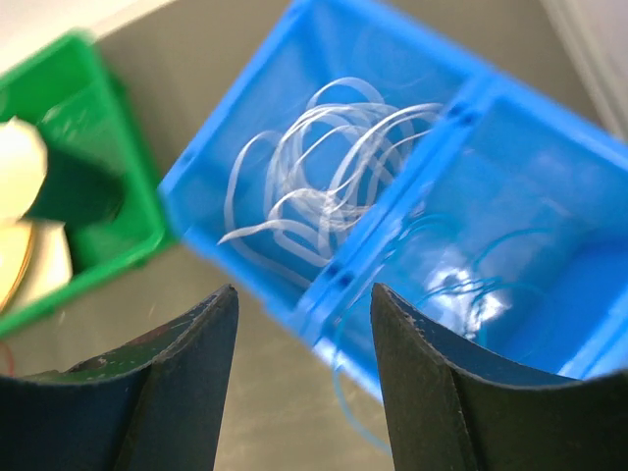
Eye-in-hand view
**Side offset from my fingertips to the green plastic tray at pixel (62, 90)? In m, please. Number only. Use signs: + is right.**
-0.281

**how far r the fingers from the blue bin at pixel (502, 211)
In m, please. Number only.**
0.266

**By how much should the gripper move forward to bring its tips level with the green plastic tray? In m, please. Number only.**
0.327

